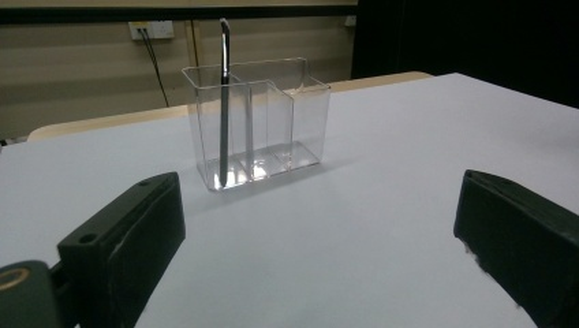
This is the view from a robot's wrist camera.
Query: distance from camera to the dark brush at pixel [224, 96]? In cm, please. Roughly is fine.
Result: 24 cm
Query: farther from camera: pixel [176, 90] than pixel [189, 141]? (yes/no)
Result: yes
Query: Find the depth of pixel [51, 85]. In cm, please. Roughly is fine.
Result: 118 cm
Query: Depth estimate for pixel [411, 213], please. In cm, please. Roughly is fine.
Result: 27 cm
